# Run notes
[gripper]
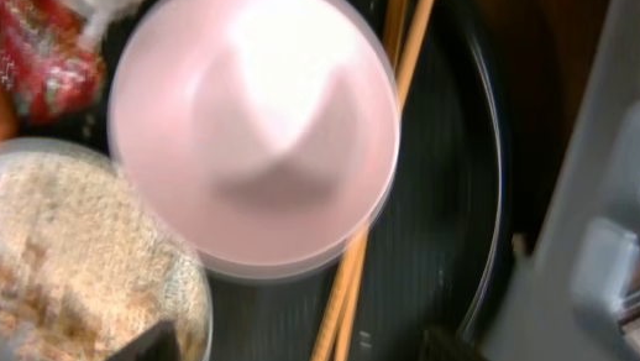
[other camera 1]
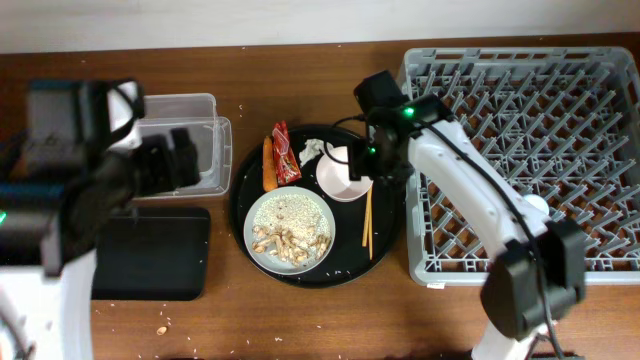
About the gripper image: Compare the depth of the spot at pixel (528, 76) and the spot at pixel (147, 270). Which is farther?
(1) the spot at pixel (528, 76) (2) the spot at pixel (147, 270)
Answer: (2)
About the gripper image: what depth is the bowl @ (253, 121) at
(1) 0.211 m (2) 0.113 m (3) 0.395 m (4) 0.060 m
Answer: (1)
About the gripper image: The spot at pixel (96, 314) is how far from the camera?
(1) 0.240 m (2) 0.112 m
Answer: (1)
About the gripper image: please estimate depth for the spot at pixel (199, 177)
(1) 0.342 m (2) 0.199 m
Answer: (2)
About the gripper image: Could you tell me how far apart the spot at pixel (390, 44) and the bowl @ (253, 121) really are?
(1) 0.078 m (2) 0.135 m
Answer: (1)
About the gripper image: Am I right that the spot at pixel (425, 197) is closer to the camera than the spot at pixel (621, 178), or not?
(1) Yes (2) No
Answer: (2)
